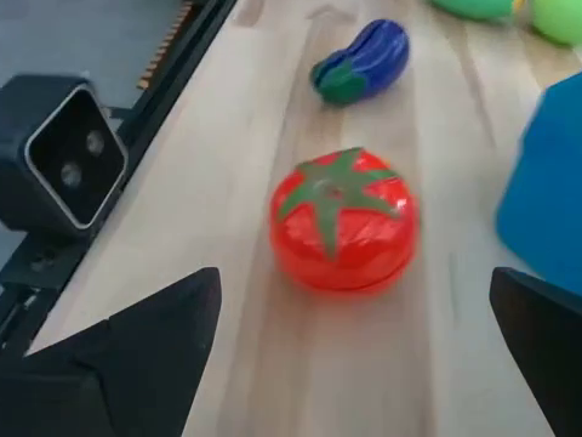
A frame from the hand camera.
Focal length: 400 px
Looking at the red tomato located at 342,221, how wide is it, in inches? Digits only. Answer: 2.0
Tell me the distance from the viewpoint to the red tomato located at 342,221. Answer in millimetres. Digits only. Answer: 126
